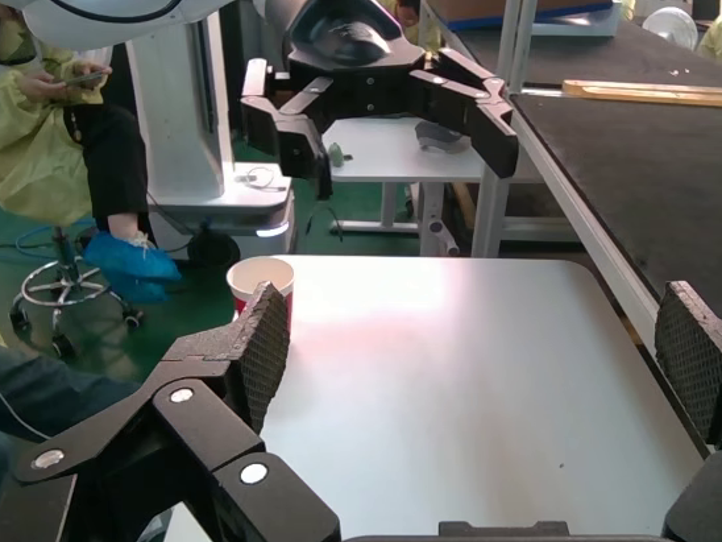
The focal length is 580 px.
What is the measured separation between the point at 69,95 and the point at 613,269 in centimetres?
157.9

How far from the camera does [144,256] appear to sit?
1.674 metres

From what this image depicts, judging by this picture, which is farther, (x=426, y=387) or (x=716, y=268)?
(x=426, y=387)

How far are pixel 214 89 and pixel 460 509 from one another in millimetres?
1844

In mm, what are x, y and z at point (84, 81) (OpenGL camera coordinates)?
(-754, 524, -1675)

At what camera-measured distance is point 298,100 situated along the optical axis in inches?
11.37

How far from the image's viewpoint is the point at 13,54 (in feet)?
5.374

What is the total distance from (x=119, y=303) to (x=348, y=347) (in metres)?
1.657

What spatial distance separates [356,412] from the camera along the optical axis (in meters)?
0.688

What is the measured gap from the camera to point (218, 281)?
2.289 m

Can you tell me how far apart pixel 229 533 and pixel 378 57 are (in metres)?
0.286

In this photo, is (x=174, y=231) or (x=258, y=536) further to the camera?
(x=174, y=231)

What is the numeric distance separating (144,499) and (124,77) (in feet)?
7.095

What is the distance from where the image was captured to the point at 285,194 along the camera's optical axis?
7.408 feet

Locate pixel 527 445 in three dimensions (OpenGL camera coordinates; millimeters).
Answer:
(189, -197, -633)

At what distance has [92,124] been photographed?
1711 mm

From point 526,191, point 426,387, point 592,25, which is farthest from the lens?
point 592,25

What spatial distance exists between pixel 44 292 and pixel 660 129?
200.8cm

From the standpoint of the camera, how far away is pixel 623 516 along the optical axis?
0.549 meters

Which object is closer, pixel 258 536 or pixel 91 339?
pixel 258 536

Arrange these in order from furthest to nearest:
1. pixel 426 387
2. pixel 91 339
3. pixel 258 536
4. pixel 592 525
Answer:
pixel 91 339, pixel 426 387, pixel 592 525, pixel 258 536

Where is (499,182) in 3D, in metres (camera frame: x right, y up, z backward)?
(0.287, 0.181, -1.156)

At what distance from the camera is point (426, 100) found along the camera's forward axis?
1.063 ft
